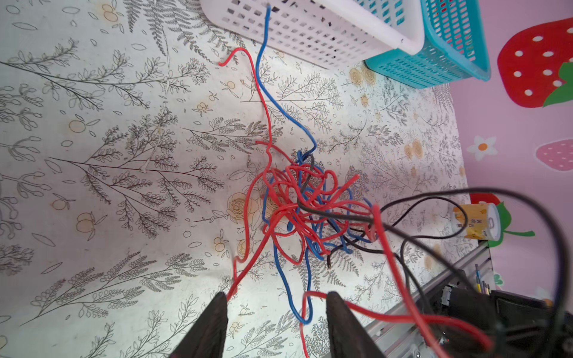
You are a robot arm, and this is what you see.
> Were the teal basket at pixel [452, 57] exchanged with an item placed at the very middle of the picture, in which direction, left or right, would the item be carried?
Right
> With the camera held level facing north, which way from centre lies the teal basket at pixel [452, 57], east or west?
East
